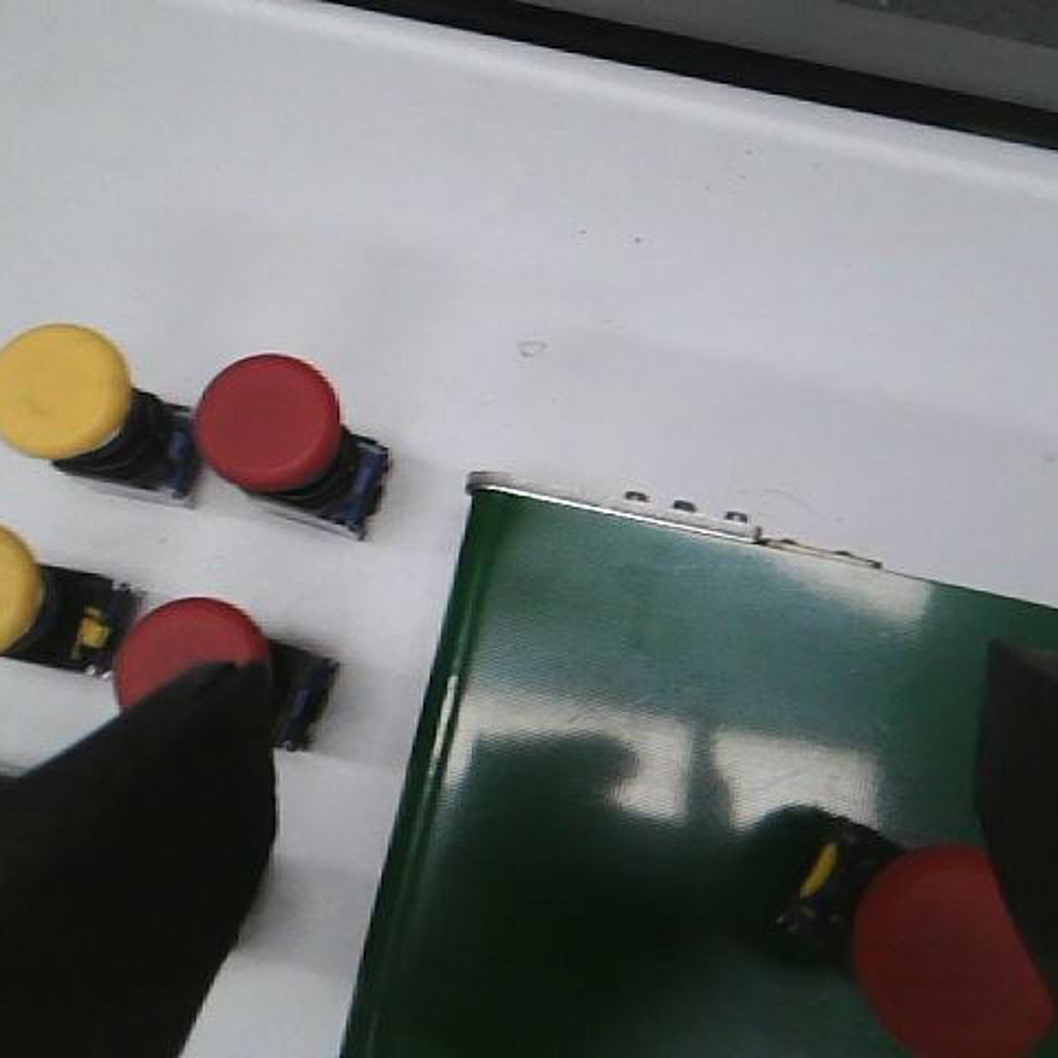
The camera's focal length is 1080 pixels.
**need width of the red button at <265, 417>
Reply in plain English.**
The real width of the red button at <265, 417> is roughly 3.7cm.

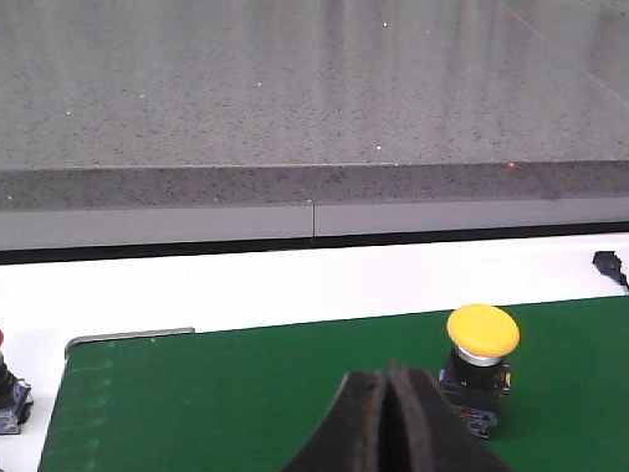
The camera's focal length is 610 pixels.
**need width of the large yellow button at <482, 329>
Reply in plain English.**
The real width of the large yellow button at <482, 329> is roughly 3.8cm.

